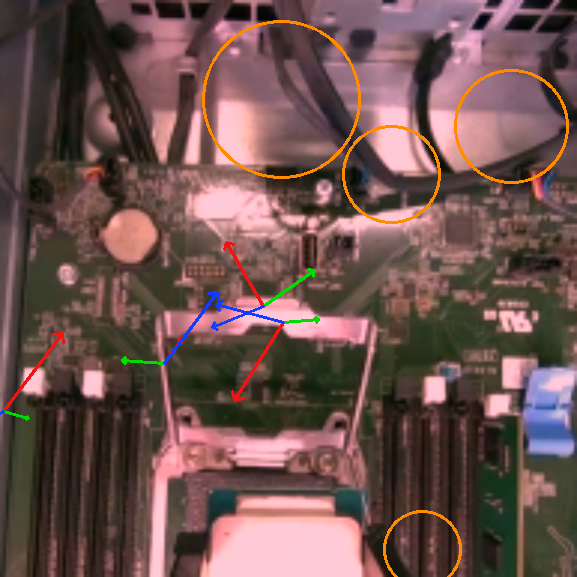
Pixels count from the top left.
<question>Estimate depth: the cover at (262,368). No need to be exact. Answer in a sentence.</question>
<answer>The cover at (262,368) sits about 20 centimeters away.</answer>
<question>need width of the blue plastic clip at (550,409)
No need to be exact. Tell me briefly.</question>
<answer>Best guess: 2 centimeters.</answer>
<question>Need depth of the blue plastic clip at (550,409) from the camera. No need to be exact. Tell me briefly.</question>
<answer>Looks like 19 centimeters.</answer>
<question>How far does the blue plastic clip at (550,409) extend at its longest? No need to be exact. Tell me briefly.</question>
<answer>3 centimeters, roughly.</answer>
